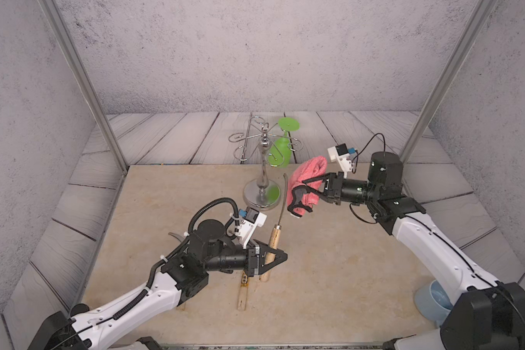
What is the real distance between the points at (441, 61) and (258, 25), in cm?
60.1
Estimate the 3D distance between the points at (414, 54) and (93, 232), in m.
1.229
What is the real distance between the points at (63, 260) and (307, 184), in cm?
74.3
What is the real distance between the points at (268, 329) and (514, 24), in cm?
102.0
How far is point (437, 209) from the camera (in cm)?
104.4
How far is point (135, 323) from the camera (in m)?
0.496
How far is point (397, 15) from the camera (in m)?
0.838
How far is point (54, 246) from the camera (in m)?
0.824
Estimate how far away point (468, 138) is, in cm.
89.2
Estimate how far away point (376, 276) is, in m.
0.929
